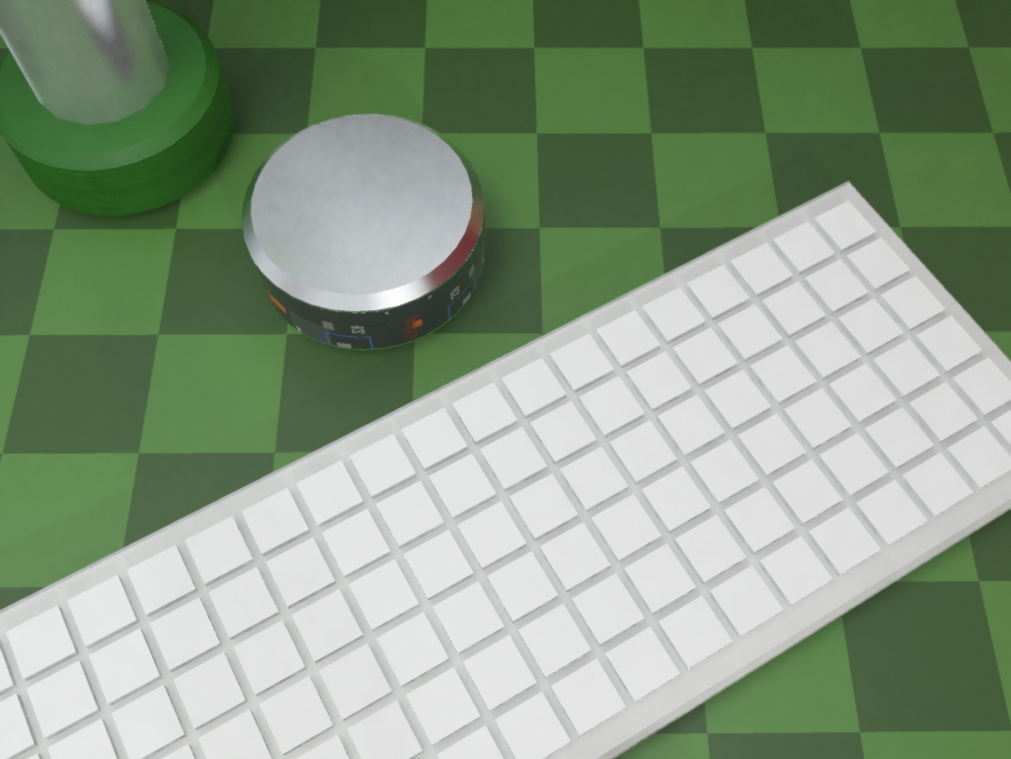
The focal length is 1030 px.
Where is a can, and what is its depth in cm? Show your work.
Position in the image: (366, 230)
Edge pixels: (243, 231), (484, 231)
Size in the image = 484 - 243 = 241 px
Physical size ≈ 8.3 cm
Depth = focal length × physical size / size in the image = 1030 × 8.3 / 241 = 35.5 cm
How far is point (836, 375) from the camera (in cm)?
35.3
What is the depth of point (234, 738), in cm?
29.4
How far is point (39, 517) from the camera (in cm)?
34.2
